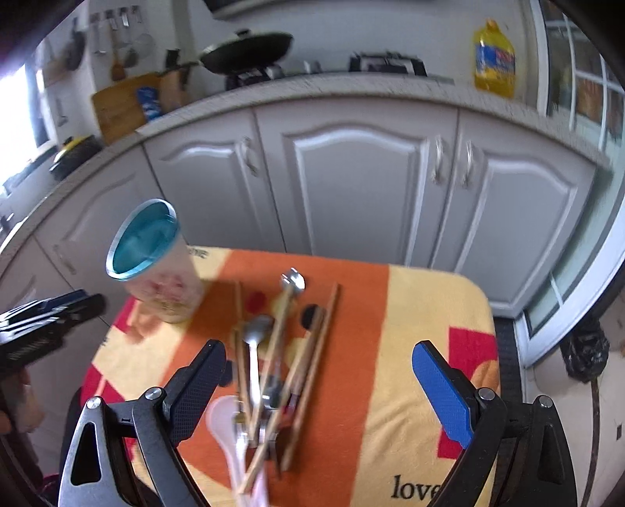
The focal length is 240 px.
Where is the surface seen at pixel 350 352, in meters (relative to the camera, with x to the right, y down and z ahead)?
(0.040, 0.086, 0.260)

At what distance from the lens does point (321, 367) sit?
0.252 m

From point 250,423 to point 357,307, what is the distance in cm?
18.8

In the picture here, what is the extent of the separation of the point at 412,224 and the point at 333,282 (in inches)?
14.13

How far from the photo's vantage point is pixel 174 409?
6.2 centimetres

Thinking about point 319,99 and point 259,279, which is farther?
point 319,99

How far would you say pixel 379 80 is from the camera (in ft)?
1.057

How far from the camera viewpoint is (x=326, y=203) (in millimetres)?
603

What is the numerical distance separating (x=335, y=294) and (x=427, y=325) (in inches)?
4.94

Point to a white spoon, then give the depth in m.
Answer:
(226, 433), 0.201 m

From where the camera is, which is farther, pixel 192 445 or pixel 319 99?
pixel 319 99

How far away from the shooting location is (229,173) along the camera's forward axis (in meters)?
0.600

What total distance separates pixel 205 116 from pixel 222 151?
0.114m

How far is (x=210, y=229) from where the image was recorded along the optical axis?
803 millimetres

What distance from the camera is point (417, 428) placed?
0.190 metres

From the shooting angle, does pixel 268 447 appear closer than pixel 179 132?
Yes

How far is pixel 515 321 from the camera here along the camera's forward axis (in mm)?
734

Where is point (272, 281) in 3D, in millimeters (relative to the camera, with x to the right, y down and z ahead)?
(-62, 7, 348)
